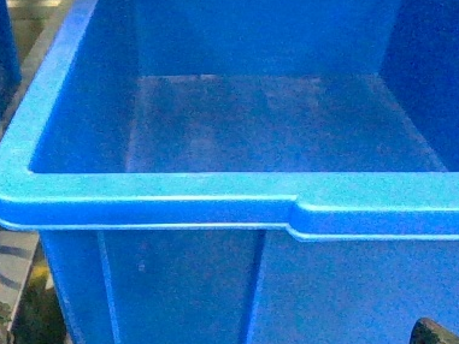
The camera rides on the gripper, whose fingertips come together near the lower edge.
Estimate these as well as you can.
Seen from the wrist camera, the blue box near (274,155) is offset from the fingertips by 10.4 cm to the right.
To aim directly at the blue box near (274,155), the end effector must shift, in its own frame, down.
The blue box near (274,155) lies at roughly 50.4 cm from the camera.
